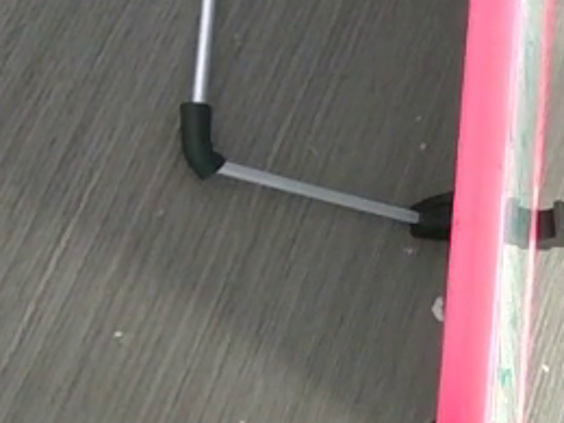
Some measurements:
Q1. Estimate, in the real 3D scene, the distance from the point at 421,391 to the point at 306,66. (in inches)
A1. 5.3 in.

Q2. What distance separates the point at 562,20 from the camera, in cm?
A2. 44.2 cm.

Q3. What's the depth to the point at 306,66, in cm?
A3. 37.4 cm.

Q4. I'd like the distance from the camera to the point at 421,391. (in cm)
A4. 37.1 cm.

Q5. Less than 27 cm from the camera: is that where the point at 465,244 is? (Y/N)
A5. Y.

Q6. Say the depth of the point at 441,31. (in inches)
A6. 16.0 in.

